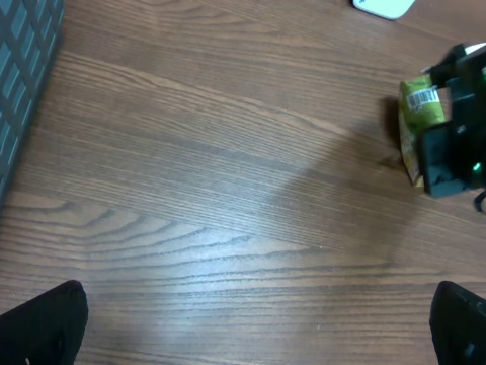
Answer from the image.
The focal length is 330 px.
tcp to the green packet along the approach axis, how far
Report lengths in inches. Answer in JSON. -> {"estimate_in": 12.7}
Am I to the right of the green packet, meaning I should slide left? Answer in JSON. -> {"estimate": false}
